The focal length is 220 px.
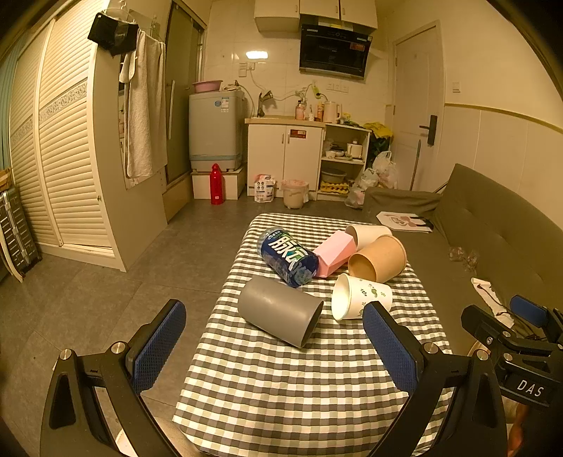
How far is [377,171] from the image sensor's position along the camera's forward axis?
196.0cm

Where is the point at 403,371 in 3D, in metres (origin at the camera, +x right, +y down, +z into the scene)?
(0.051, 0.051, 0.061)

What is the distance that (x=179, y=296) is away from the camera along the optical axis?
0.989m

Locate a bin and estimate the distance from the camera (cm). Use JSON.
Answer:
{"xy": [295, 193], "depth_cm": 188.5}

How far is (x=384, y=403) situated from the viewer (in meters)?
0.183

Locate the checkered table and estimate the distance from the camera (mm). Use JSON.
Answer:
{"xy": [282, 380], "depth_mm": 224}

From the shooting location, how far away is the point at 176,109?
148.6 cm

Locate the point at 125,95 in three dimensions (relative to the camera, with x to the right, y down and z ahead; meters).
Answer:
(-0.831, -0.816, 0.796)

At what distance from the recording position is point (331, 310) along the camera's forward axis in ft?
1.077

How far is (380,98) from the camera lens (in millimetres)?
1868

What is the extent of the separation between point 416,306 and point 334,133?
2148mm

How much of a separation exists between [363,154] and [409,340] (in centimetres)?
234.2

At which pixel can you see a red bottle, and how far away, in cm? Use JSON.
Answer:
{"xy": [216, 183], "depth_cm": 191.4}

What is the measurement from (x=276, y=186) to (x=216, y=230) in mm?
850

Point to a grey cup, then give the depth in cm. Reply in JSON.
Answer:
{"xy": [278, 311], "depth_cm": 25.3}

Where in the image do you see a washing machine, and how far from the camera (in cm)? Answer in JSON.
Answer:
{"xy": [215, 128], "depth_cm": 174.6}

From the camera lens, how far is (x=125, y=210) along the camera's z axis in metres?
1.048

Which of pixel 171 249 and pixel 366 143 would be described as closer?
pixel 171 249

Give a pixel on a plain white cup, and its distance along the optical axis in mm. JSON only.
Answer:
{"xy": [369, 234], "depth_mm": 423}

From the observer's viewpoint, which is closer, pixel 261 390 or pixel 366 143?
pixel 261 390

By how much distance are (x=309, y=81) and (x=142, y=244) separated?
2.265 m

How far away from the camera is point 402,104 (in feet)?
5.256
